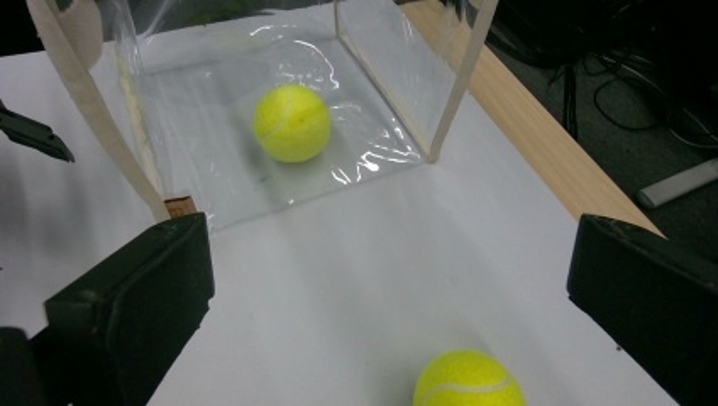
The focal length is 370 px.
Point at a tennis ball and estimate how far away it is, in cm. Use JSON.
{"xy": [464, 379], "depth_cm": 20.8}
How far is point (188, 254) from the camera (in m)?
0.077
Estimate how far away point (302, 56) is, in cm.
41.8
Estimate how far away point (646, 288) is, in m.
0.069
